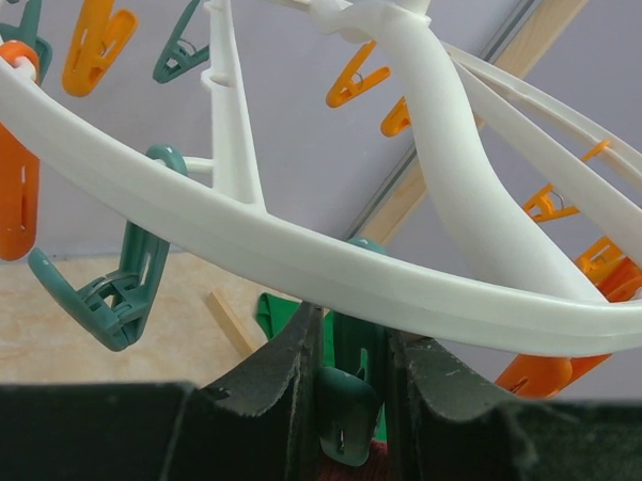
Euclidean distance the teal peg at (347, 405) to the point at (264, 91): 55.1 cm
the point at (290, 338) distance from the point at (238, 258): 2.3 cm
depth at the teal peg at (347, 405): 11.2 cm
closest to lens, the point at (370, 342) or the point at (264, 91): The point at (370, 342)
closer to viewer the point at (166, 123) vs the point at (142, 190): The point at (142, 190)
